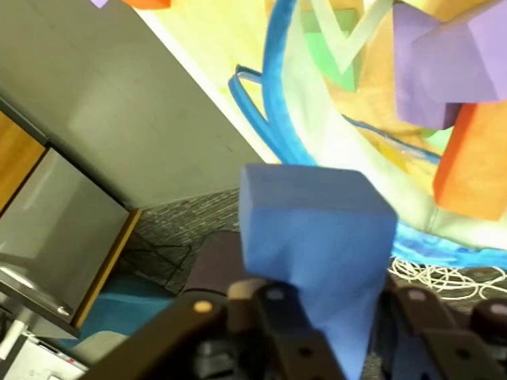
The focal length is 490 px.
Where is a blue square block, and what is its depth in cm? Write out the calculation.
Pixel: (318, 227)
Edges: (243, 256), (383, 283)
Size in pixels = sqrt((383 - 243)^2 + (283 - 256)^2) = 143 px
True size: about 4.0 cm
Distance = focal length * true size / size in pixels = 490 * 4.0 / 143 = 13.7 cm
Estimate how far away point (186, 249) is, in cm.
279.3
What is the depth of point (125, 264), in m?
3.05
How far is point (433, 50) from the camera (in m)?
0.24
